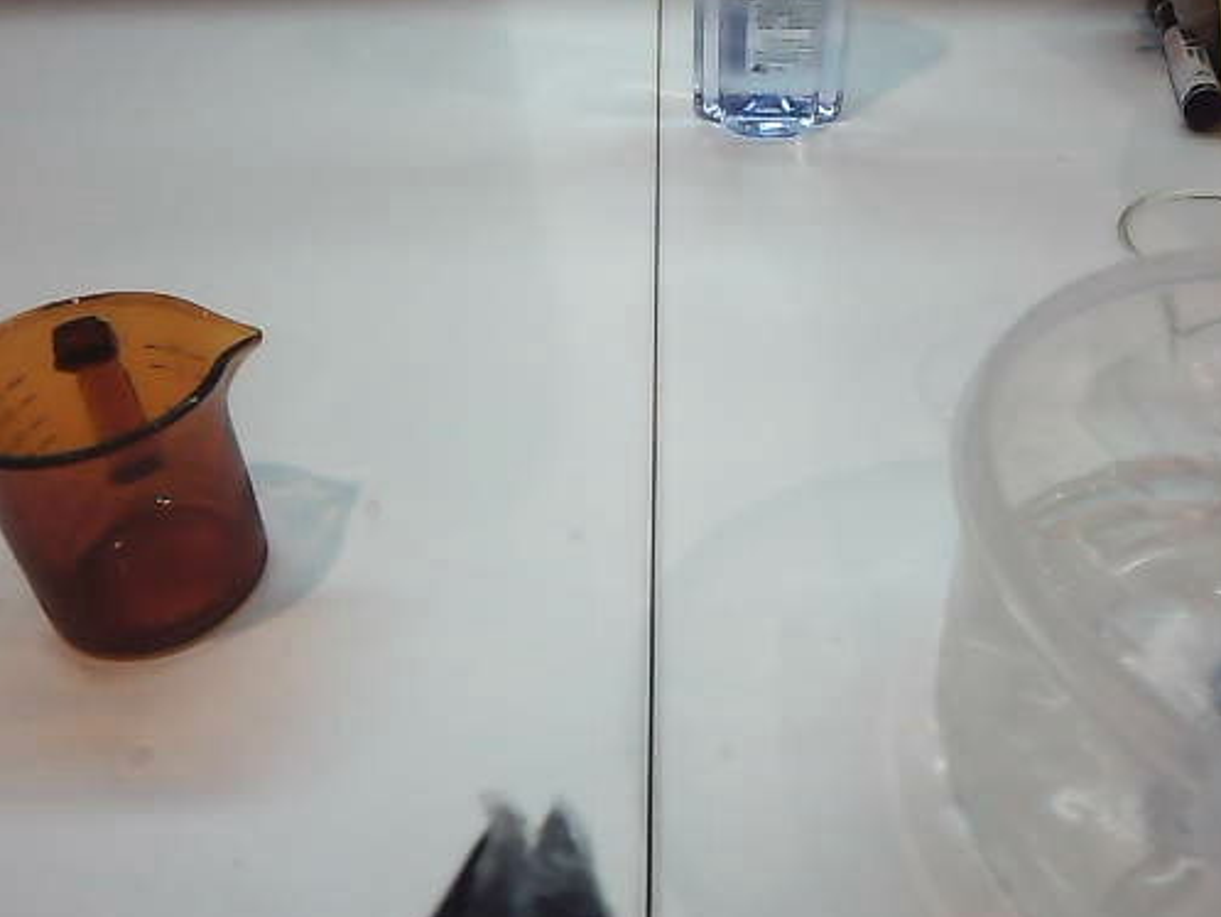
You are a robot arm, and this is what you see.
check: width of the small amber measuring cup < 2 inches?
No
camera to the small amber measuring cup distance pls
10.0 inches
